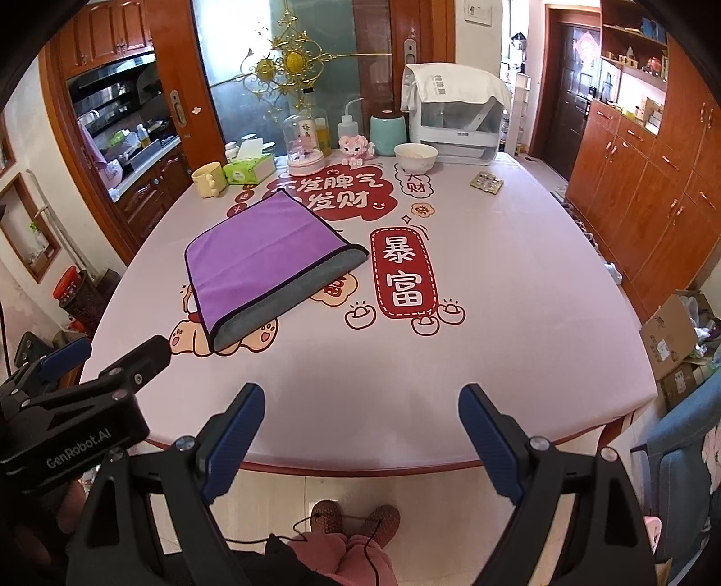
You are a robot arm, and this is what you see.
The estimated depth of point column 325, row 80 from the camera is 63.8 centimetres.
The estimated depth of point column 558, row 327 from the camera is 36.0 centimetres.
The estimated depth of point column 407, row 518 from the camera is 77.7 centimetres.
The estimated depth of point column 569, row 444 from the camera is 80.5 centimetres.
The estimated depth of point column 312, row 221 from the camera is 54.4 centimetres.
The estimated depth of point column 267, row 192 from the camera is 65.5 centimetres.
